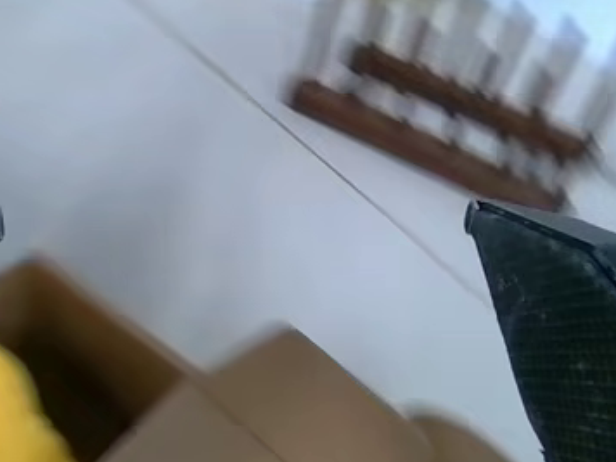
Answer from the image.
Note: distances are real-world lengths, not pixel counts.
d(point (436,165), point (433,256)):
9 cm.
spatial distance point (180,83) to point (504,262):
47 cm.
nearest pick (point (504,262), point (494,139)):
Point (504,262).
